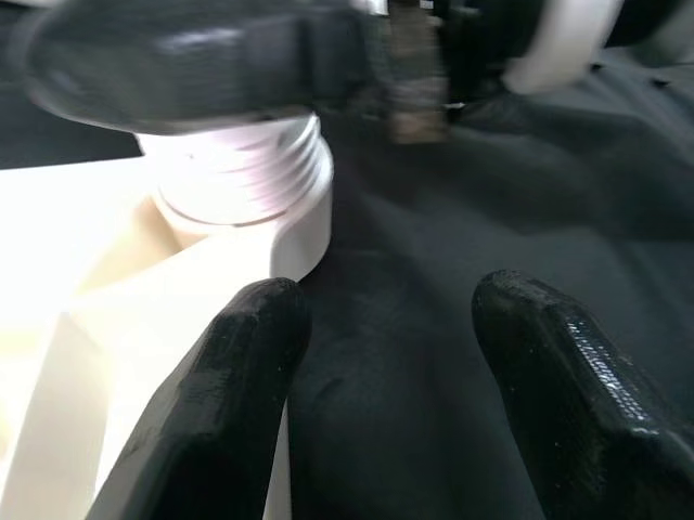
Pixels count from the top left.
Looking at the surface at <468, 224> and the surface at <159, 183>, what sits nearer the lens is the surface at <159, 183>.
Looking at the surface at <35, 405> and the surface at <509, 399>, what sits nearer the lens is the surface at <509, 399>.
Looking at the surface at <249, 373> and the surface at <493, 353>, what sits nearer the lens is the surface at <249, 373>.
